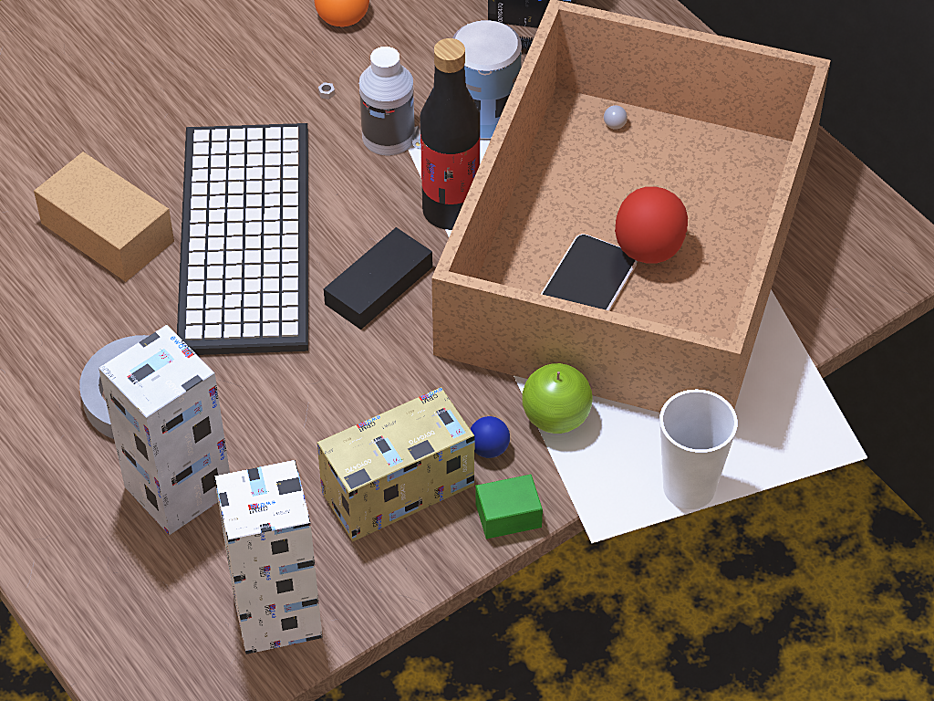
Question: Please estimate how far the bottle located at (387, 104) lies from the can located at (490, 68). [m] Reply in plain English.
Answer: Roughly 0.11 meters.

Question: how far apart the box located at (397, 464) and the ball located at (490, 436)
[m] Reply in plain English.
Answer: Best guess: 0.12 meters.

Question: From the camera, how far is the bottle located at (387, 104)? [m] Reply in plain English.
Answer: That's 2.30 meters.

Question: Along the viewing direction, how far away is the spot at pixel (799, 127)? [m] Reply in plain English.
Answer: That's 2.22 meters.

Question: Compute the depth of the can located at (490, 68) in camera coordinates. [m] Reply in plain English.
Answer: I'd say 2.29 meters.

